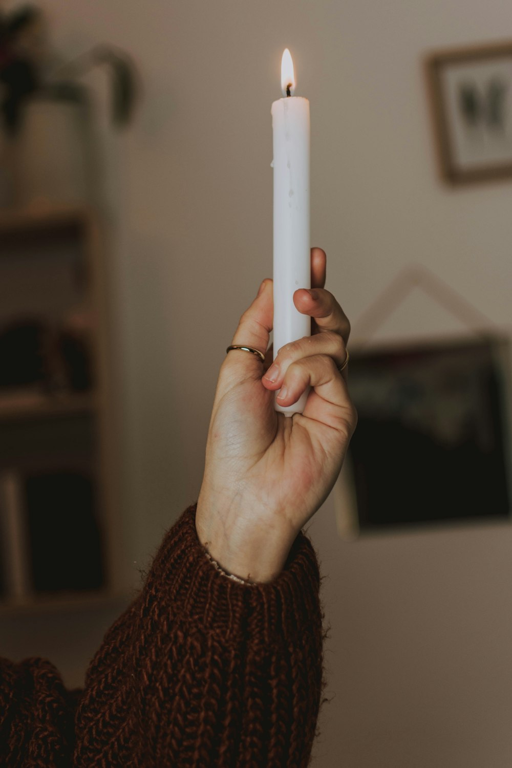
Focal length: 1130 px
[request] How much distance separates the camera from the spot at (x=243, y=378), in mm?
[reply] 674 mm, roughly.
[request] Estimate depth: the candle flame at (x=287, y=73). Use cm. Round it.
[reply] Around 63 cm.
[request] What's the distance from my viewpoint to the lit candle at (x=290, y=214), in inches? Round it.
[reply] Roughly 23 in from the viewpoint.
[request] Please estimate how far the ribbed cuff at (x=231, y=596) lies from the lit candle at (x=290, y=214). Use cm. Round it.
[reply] It's about 22 cm.
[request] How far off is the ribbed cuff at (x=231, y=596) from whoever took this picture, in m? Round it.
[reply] Close to 0.65 m.
